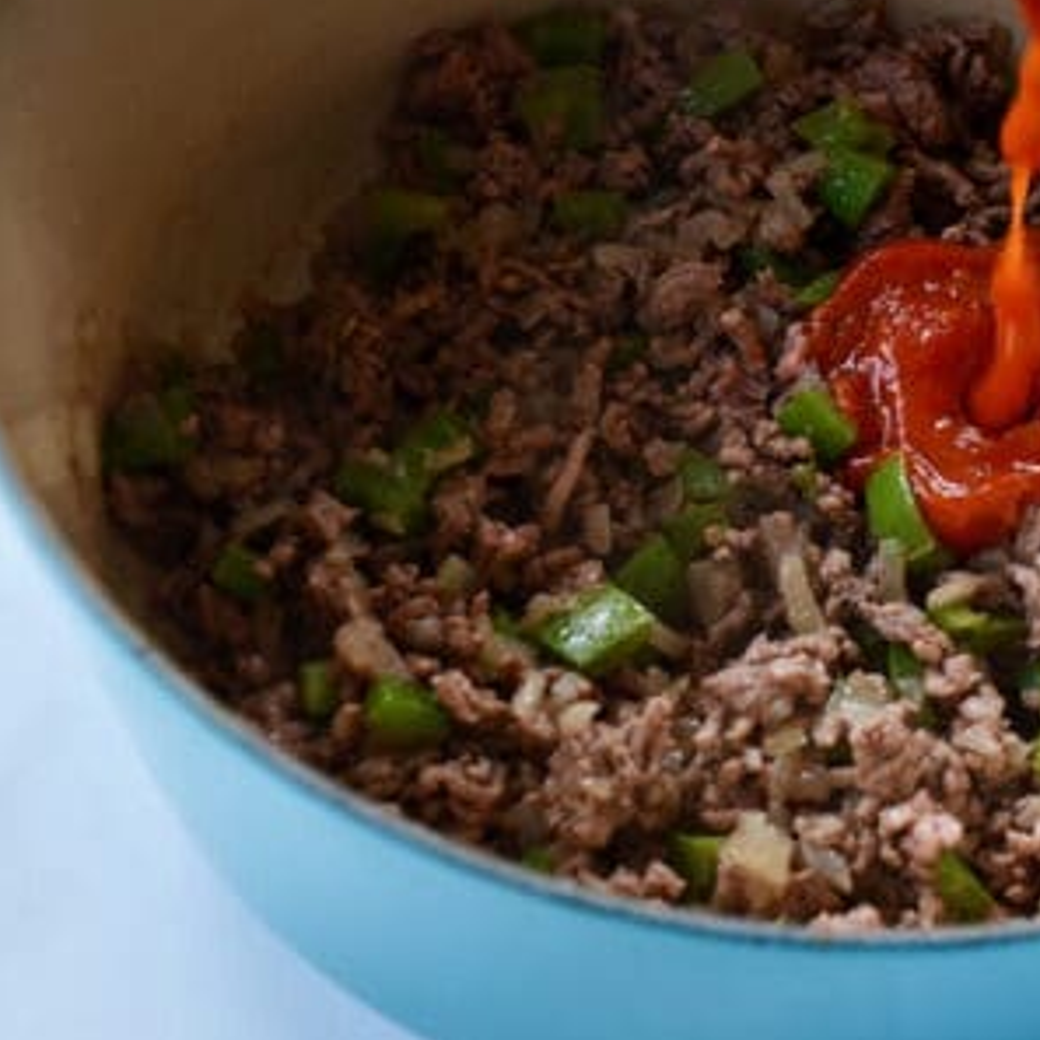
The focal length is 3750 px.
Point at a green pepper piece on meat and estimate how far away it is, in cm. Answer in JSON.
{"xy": [597, 632], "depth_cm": 58.6}
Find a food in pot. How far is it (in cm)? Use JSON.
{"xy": [744, 502], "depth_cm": 61.6}
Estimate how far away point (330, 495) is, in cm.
60.5
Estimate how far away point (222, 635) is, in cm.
57.9
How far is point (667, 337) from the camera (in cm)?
63.8
